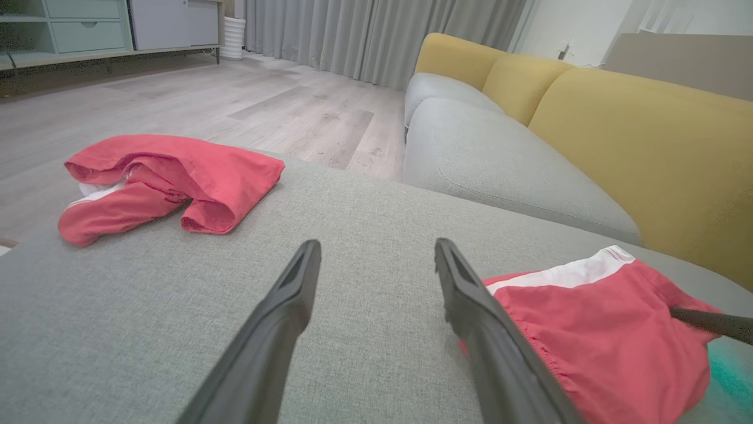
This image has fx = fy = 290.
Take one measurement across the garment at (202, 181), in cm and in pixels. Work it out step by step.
Physical size ≈ 22.9 cm
Opposite edges: (84, 192), (280, 174)
Size in pixels = √((280 − 84)² + (192 − 174)²) = 197 px
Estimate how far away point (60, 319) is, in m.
0.19
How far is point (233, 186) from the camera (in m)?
0.30
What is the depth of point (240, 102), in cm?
180.5
